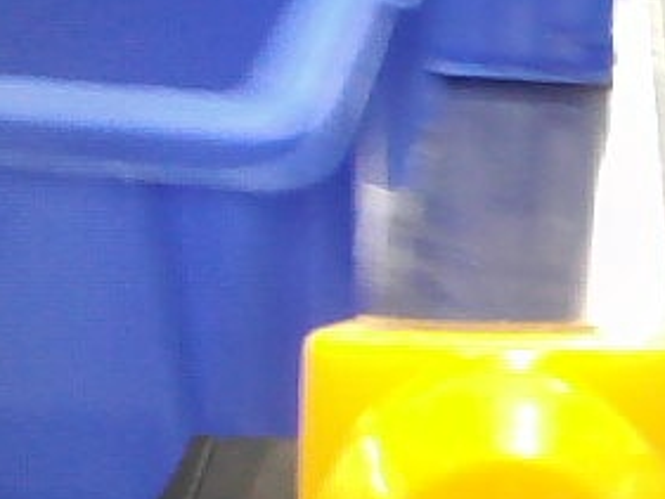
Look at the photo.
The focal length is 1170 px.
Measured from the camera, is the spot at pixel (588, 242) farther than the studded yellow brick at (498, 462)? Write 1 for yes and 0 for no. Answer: 1
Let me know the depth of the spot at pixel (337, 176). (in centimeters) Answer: 33.5 cm, roughly.
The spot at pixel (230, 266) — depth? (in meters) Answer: Depth: 0.304 m.
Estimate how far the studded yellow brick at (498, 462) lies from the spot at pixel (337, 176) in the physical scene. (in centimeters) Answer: Around 26.1 cm.
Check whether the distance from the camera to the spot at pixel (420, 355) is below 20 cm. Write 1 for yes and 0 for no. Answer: 1
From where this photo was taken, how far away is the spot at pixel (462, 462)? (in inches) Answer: The depth is 3.0 in.
